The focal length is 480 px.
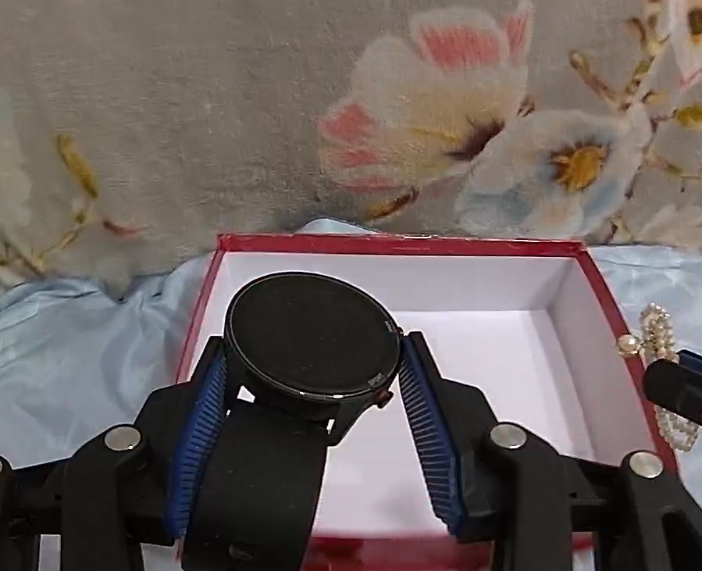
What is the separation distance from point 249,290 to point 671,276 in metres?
0.557

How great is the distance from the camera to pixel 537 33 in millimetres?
327

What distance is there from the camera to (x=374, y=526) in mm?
314

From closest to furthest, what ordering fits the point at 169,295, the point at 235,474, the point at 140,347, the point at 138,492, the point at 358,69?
the point at 138,492 < the point at 235,474 < the point at 358,69 < the point at 140,347 < the point at 169,295

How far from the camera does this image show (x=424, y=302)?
0.449 meters

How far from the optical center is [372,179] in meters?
0.424

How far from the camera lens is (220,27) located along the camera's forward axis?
301 millimetres

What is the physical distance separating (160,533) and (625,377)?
361mm

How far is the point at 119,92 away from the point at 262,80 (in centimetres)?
11.6

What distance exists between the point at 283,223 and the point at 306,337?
1.158ft

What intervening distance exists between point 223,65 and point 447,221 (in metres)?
0.270

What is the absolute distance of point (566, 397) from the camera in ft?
1.286

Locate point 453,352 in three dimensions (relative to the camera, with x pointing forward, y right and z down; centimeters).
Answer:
(42.8, 9.3, 6.2)

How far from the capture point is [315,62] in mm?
332

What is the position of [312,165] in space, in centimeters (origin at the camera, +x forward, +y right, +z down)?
(40.8, -3.3, -10.4)

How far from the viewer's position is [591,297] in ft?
1.271

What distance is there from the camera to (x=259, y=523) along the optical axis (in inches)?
3.18

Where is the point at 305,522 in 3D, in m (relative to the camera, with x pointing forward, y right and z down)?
(0.082, -0.008, 0.045)

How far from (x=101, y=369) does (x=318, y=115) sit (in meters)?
0.283

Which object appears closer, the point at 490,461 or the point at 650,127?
the point at 490,461

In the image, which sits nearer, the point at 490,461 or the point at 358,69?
the point at 490,461

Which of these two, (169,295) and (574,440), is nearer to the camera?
(574,440)

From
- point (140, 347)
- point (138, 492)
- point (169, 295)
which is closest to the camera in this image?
point (138, 492)
